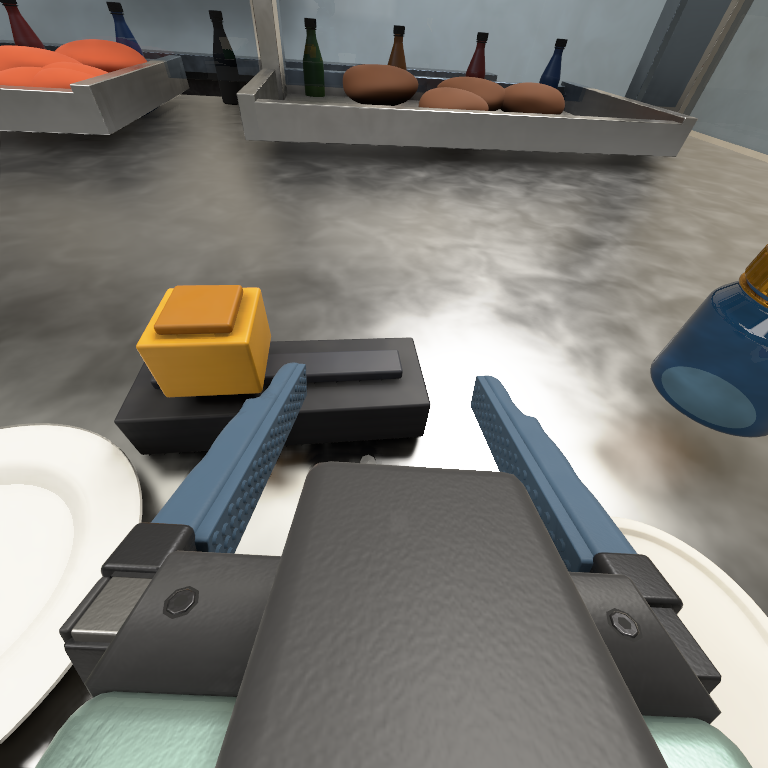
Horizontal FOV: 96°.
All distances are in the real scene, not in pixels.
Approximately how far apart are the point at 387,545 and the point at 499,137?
855mm

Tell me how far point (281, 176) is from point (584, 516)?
2.188ft

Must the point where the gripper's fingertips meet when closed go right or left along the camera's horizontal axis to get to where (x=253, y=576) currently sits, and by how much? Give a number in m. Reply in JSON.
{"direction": "left", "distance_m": 0.024}

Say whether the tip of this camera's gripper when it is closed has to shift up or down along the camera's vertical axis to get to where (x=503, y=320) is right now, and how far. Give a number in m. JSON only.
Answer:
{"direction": "up", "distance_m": 0.062}

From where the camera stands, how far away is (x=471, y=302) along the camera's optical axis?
0.355m

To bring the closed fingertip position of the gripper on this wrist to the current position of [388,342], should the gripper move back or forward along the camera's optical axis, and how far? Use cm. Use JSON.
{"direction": "forward", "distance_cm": 8.1}

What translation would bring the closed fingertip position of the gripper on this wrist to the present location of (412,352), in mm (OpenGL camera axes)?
(17, 23, -75)

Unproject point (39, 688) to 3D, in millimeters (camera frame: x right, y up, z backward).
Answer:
(-130, -115, -131)

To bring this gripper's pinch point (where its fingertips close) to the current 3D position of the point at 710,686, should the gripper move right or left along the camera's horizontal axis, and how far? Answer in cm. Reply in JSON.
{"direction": "right", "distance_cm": 5.1}

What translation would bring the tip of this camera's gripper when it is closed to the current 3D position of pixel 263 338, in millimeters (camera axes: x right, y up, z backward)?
(-75, 28, -38)

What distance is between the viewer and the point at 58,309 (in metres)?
0.309

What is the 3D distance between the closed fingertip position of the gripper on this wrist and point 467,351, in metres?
0.153

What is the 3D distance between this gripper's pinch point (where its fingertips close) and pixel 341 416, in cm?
5.4

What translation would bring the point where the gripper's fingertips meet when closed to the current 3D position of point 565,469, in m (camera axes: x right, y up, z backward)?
(0.051, -0.025, 0.065)

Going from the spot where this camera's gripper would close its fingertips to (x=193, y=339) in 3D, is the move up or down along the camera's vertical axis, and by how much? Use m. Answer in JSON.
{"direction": "up", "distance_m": 0.022}

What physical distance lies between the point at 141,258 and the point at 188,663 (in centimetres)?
44.3

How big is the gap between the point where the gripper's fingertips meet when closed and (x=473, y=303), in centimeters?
22.2

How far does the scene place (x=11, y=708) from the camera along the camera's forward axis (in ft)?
0.416

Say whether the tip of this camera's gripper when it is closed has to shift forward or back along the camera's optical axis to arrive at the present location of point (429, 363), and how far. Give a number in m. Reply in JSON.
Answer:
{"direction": "forward", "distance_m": 0.120}

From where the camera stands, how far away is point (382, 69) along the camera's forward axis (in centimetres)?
82.7
